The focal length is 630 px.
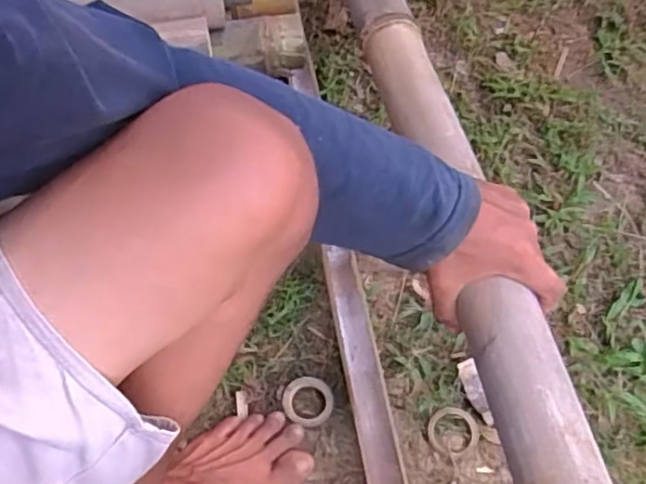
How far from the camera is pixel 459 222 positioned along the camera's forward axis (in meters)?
0.505

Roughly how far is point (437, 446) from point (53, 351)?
0.457 meters

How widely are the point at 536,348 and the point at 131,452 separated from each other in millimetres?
305

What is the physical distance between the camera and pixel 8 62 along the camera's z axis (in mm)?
262

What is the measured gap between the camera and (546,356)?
492 mm

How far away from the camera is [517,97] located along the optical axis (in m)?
0.917

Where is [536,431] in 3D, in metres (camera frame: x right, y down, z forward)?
(0.153, 0.136, 0.459)

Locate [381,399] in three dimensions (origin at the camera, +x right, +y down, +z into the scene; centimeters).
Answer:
(6.5, 17.6, 70.7)

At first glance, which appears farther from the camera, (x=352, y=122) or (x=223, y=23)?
(x=223, y=23)

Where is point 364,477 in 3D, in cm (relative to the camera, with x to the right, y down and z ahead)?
(4.4, 25.0, 67.4)

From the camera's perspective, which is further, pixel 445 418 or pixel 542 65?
pixel 542 65

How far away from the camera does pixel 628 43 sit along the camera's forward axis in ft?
3.267

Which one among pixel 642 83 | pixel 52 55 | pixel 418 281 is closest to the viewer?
pixel 52 55

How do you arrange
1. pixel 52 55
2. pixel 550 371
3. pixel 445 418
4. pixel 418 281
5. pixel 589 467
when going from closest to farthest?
1. pixel 52 55
2. pixel 589 467
3. pixel 550 371
4. pixel 445 418
5. pixel 418 281

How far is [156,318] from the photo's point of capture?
14.34 inches

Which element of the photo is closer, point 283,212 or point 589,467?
point 283,212

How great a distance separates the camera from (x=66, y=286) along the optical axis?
349mm

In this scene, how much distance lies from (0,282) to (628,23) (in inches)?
40.05

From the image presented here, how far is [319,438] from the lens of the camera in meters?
0.695

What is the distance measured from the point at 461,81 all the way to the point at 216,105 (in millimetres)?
665

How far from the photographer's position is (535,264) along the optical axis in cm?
52.0

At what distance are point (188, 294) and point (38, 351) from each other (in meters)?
0.090

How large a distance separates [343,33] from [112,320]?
726mm
